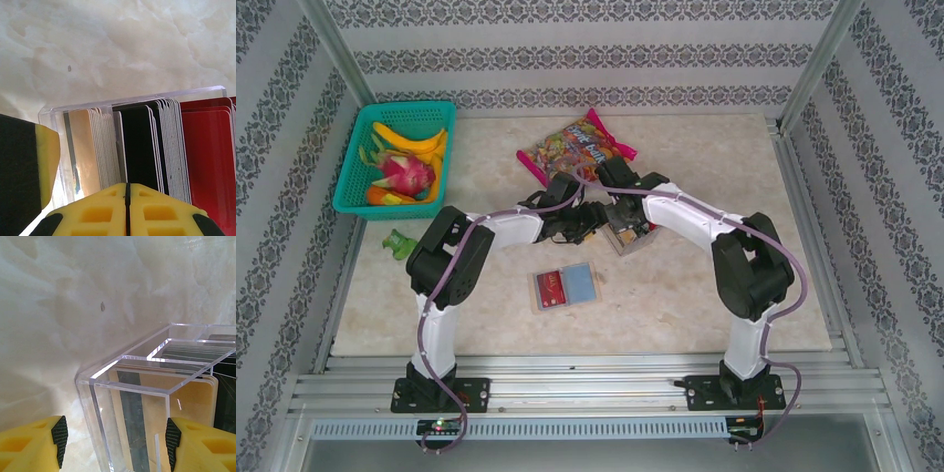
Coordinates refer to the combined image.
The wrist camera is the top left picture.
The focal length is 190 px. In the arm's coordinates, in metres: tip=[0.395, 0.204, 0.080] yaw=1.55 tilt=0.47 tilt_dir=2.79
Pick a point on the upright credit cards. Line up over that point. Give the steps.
Upright credit cards: pixel (140, 147)
Where the gripper would land: (124, 184)
Error right in the image ≈ 0.008 m
Error up in the image ≈ 0.021 m
Image right, in the arm's axes = (cos(yaw), sin(yaw)) = (cos(1.55), sin(1.55)) = (0.021, 1.000)
Image up, in the arm's axes = (-sin(yaw), cos(yaw)) = (-1.000, 0.021)
Move = error right × image right + error up × image up = 0.008 × (0.021, 1.000) + 0.021 × (-1.000, 0.021) = (-0.021, 0.008) m
Goal = tip + move = (0.395, 0.204) + (-0.021, 0.008) = (0.374, 0.212) m
Distance to move = √((-0.021)² + 0.008²) = 0.022 m
Lined up before the move (within 0.02 m)? 0.022 ≥ 0.02, so no
